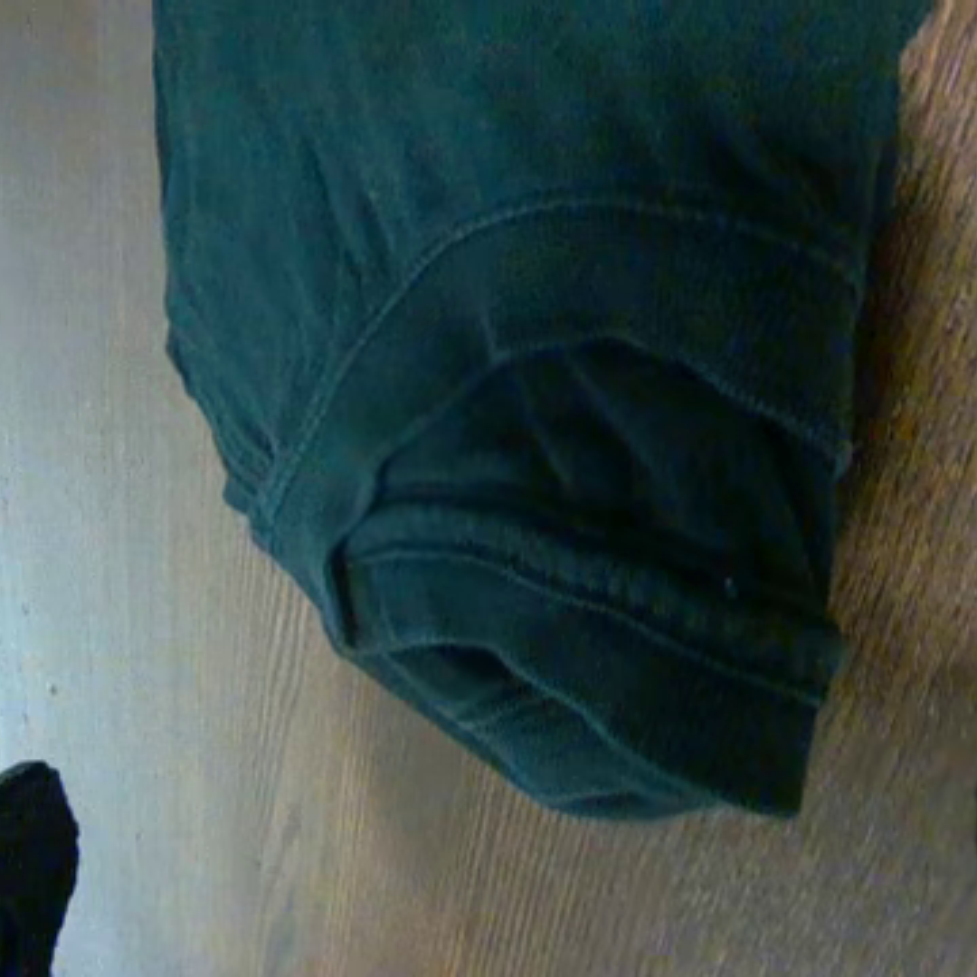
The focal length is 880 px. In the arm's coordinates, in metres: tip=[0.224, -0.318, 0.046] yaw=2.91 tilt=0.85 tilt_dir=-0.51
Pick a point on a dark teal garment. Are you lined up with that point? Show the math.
Dark teal garment: pixel (527, 204)
Where the gripper would land, going straight down: (603, 750)
Error right in the image ≈ -0.018 m
Error up in the image ≈ 0.065 m
Image right, in the arm's axes = (cos(yaw), sin(yaw)) = (cos(2.91), sin(2.91)) = (-0.973, 0.230)
Image up, in the arm's axes = (-sin(yaw), cos(yaw)) = (-0.230, -0.973)
Move = error right × image right + error up × image up = -0.018 × (-0.973, 0.230) + 0.065 × (-0.230, -0.973) = (0.003, -0.067) m
New position = tip + move = (0.224, -0.318) + (0.003, -0.067) = (0.227, -0.385) m
Distance to move = √(0.003² + (-0.067)²) = 0.067 m
Lined up (within 0.02 m)? 0.067 ≥ 0.02, so no
